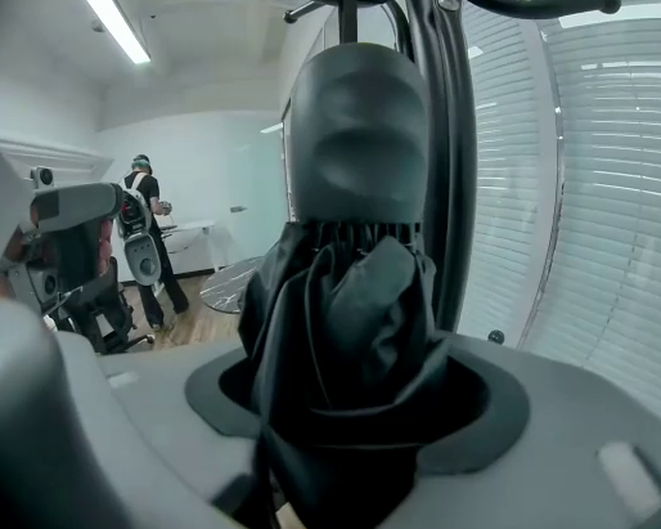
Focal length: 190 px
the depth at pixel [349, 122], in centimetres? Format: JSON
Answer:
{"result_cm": 6.6}
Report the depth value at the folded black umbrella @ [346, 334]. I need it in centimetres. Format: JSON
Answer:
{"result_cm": 7.3}
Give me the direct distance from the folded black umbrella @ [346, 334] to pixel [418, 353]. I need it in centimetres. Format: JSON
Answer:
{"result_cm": 3.2}
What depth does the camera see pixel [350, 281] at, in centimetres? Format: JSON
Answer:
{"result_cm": 7.2}
